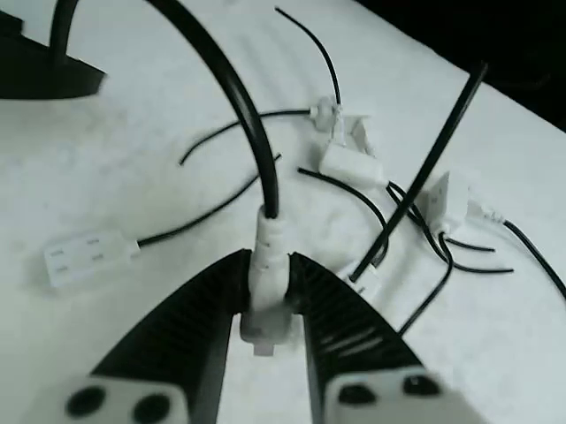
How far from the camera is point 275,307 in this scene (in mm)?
122

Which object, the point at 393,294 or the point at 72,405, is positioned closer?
the point at 72,405

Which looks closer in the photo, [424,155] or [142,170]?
[142,170]

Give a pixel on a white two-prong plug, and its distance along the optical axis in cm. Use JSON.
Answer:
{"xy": [268, 238], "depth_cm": 11.4}

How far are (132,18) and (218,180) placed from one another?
8.28 inches

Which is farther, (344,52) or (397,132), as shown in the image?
(344,52)

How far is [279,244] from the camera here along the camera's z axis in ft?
0.379

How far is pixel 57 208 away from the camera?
0.947ft

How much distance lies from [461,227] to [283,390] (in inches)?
7.90

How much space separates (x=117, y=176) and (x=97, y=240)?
0.062 metres

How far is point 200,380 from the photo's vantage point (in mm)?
81

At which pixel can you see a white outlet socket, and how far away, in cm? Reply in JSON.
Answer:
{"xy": [88, 256], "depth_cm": 27.1}

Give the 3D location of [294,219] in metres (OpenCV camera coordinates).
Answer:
(0.002, 0.006, 0.317)

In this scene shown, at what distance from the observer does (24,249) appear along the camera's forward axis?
270mm

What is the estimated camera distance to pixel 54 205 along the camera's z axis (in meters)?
0.289

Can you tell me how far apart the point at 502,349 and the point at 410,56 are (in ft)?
1.044

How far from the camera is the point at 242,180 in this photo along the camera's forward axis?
32.8 centimetres

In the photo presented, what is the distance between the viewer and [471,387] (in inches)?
10.68

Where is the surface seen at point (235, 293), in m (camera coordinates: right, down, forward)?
(-0.016, 0.023, 0.113)
